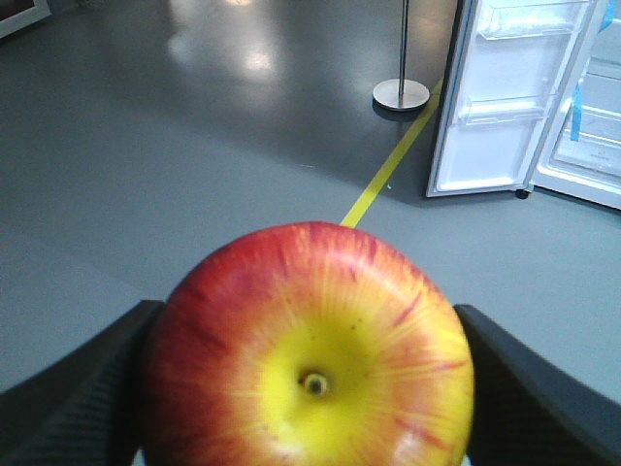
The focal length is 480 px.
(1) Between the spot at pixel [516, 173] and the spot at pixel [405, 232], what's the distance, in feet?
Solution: Looks like 1.5 feet.
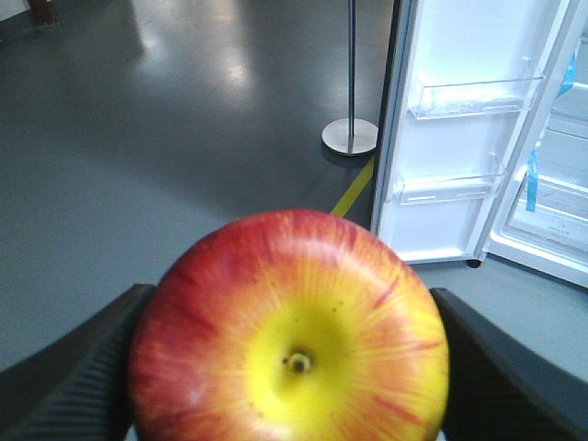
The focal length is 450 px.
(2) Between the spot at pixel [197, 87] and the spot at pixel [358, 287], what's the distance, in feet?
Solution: Looks like 8.4 feet.
